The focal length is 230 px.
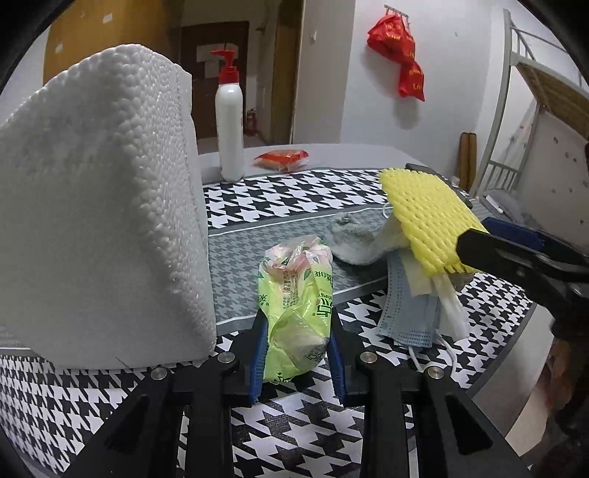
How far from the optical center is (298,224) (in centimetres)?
24.9

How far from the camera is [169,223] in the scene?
65mm

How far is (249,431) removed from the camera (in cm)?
10.3

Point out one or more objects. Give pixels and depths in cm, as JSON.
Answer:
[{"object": "crinkly green plastic tissue pack", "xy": [295, 313], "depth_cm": 10.7}]

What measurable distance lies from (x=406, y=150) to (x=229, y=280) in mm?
1761

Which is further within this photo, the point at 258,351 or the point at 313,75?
the point at 313,75

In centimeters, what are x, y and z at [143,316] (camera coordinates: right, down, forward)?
(-7.2, 2.8, 8.6)

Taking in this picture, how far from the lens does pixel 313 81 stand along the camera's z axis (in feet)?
4.341

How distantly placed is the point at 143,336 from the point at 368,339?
0.486 ft

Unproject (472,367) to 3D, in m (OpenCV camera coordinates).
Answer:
(0.147, 0.093, 0.128)

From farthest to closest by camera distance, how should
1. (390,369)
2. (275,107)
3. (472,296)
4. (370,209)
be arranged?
(275,107) > (370,209) > (472,296) > (390,369)

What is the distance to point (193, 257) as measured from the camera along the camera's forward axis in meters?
0.095

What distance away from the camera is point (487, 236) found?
0.082 m

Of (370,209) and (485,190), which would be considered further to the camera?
(485,190)

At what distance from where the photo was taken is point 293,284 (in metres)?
0.123

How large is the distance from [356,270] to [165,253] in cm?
17.0

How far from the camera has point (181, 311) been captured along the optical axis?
9.4 centimetres
